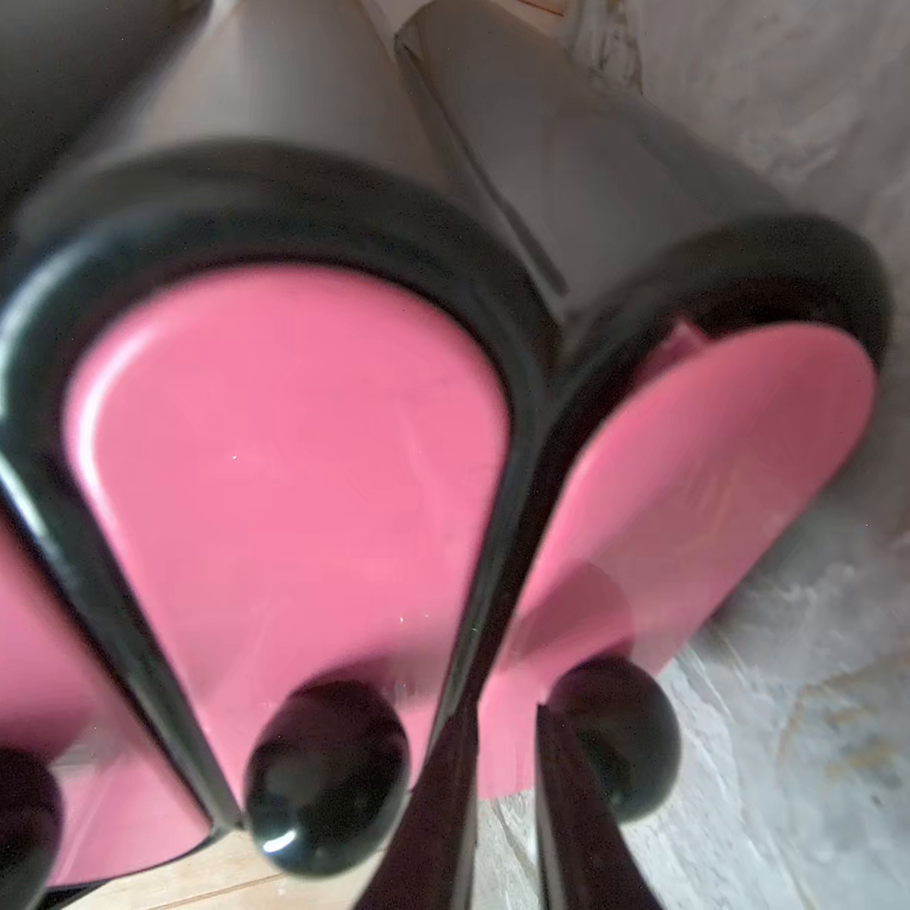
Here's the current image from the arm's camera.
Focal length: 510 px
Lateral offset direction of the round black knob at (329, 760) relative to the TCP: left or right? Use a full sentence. Relative to the gripper, the round black knob at (329, 760) is on the left.
